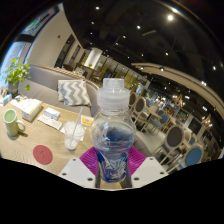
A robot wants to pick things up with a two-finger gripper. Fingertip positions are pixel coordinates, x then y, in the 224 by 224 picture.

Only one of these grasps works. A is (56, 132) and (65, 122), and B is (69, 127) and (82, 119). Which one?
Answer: B

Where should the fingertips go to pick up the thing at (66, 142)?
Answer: [[74, 115], [88, 129]]

